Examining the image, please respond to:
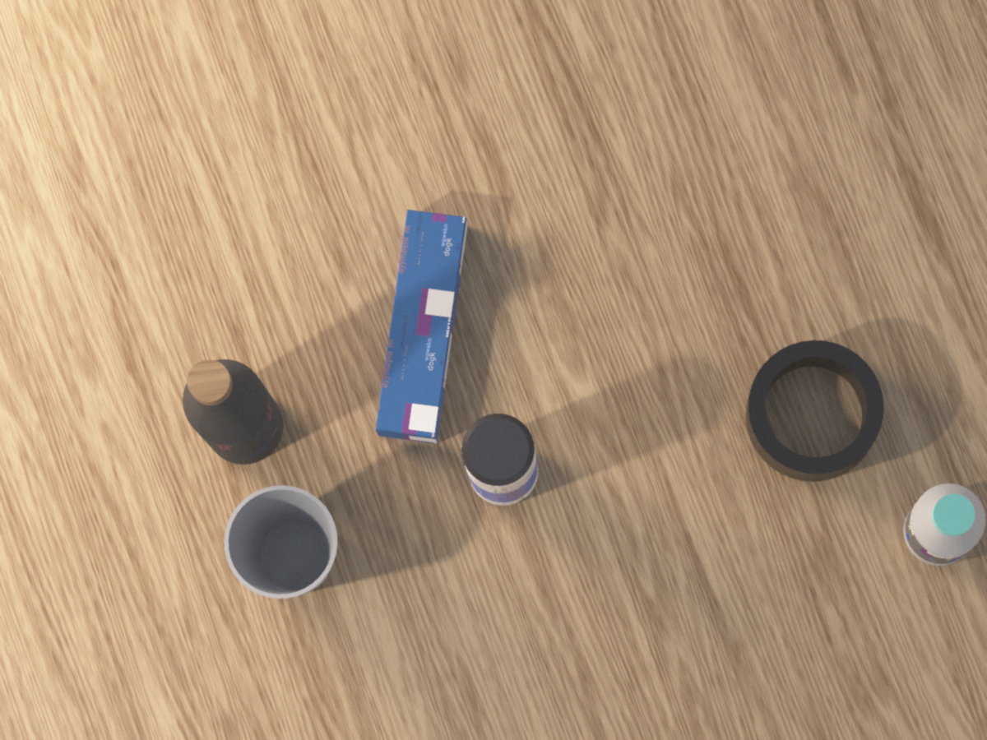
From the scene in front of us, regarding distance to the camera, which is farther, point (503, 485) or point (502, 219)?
point (502, 219)

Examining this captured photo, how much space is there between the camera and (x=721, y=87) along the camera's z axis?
2563 mm

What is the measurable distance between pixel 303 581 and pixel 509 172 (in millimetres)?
354

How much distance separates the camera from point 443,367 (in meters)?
2.499

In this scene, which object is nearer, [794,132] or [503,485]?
[503,485]

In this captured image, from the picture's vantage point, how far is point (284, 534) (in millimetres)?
2517

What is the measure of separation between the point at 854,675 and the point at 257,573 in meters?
0.455

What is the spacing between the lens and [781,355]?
248.1cm

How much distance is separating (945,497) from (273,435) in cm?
50.4

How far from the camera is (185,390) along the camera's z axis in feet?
7.856

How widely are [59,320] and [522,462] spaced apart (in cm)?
40.6

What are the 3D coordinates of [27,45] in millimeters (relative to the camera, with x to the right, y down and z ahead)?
(-364, -254, 2587)

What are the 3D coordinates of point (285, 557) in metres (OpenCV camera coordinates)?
(-0.158, 0.143, 2.514)

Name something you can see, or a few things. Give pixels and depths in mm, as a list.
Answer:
- box (422, 326): 2504 mm

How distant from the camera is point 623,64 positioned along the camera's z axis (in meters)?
2.568

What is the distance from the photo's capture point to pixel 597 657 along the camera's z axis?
2.499 m

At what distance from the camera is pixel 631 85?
8.418 feet
